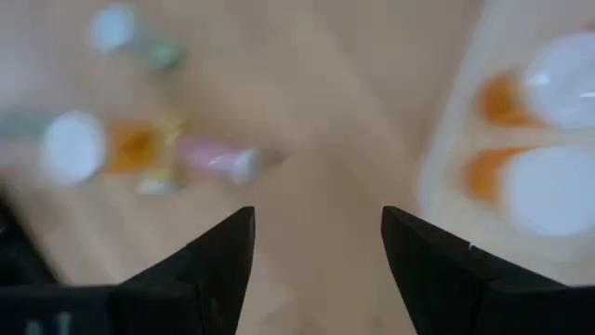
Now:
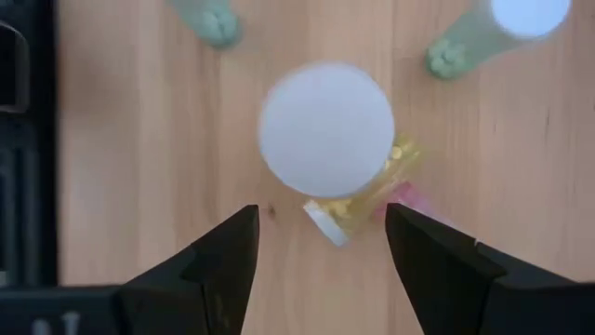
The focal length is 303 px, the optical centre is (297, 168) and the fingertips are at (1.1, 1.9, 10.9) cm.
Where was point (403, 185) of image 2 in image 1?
[185, 136]
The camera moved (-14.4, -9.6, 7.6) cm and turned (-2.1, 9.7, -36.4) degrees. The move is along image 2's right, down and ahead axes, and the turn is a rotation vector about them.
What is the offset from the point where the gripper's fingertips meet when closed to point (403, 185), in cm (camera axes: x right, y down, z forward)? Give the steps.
Same point in image 1: (185, 136)
Lens distortion: small
Corrected for the turn = (185, 136) rotated by (2.1, -9.7, 36.4) degrees = (174, 41)
Shift in x = 174 - 403 = -229 px
Pixels from centre = 174 - 297 = -123 px
Depth = (focal length × move right - pixels from centre × move ahead) / shift = (303 × (-14.4) - (-123) × 7.6) / (-229) = (-4363.2 - (-934.8)) / (-229) = -3428.4 / (-229) = 15.0 cm
Right of the camera = (x - centre x) × depth / focal length = (403 - 297) × 15.0 / 303 = 5.2 cm
Down from the camera = (y - centre y) × depth / focal length = (185 - 168) × 15.0 / 303 = 0.8 cm
Offset = (right, down, depth) - fingertips = (5.2, 0.8, 15.0) - (1.1, 1.9, 10.9) = (4.1, -1.1, 4.1) cm
If I closed now, would that point be between the fingertips? no
